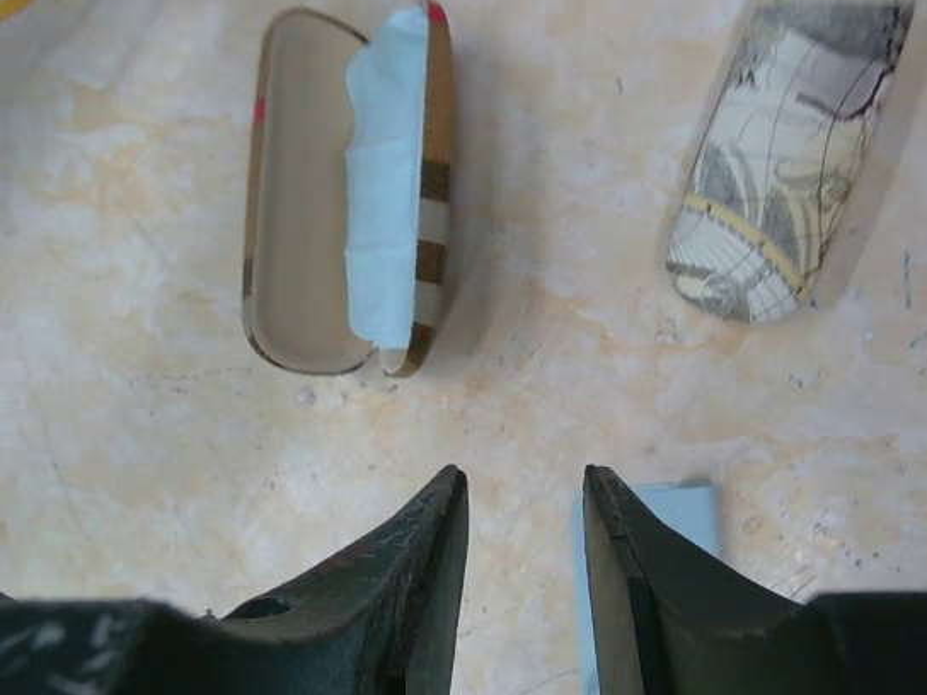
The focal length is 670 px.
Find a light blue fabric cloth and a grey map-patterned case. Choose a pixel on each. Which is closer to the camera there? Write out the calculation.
Light blue fabric cloth: pixel (387, 70), depth ≈ 30.1 cm
Grey map-patterned case: pixel (815, 58), depth ≈ 25.3 cm
Depths: 25.3 < 30.1
Closer: grey map-patterned case
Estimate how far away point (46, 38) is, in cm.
36.2
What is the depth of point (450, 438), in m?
0.305
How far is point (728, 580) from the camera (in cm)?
8.3
